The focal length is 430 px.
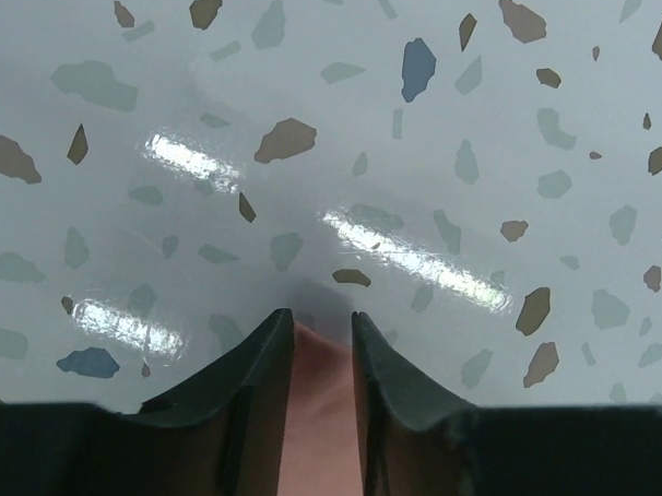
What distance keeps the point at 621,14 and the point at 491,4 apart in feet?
0.171

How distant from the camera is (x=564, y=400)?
6.77 inches

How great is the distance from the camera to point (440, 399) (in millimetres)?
75

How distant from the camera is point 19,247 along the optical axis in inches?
5.65

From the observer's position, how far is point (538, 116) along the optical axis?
157 millimetres

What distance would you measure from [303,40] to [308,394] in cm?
12.6

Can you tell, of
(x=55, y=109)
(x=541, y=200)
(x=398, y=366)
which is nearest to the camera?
(x=398, y=366)

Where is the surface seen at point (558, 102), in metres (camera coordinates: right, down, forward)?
(0.086, -0.055, 0.157)

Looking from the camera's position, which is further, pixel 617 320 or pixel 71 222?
pixel 617 320

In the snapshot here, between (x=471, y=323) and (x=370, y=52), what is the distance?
10.7 centimetres

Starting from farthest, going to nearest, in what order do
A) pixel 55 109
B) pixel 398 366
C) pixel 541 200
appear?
pixel 541 200 > pixel 55 109 > pixel 398 366

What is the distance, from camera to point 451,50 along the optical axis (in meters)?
0.151

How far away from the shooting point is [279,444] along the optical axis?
0.377 feet

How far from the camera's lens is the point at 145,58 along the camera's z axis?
14.1 cm

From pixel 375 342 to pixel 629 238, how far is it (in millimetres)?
126

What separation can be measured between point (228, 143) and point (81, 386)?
3.92 inches

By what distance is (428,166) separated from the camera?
0.155 metres

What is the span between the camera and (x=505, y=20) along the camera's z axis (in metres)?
0.151

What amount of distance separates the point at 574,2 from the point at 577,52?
18 mm

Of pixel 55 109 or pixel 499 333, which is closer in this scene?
pixel 55 109

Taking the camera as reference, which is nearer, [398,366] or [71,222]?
[398,366]

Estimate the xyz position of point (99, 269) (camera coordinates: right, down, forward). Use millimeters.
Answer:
(-79, 7, 147)

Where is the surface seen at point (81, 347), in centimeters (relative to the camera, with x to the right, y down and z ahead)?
(-8.7, 3.5, 14.9)
